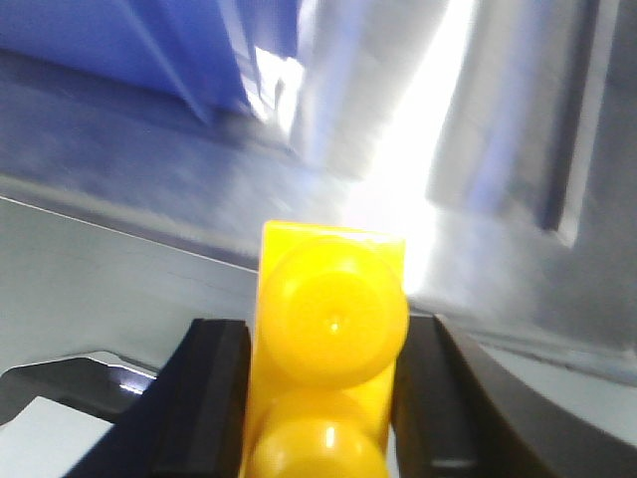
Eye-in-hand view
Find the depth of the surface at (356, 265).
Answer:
Maybe 8.8 centimeters.
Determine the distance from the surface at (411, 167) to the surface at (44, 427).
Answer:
The distance is about 74.3 centimeters.
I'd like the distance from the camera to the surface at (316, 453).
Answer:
8.5 centimeters, roughly.
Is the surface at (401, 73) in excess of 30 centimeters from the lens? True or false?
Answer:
false
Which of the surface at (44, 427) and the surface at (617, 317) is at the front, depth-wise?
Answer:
It's the surface at (617, 317).
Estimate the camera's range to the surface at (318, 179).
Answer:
It's 19.5 centimeters away.
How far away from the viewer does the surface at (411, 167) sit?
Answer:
Roughly 21.4 centimeters.
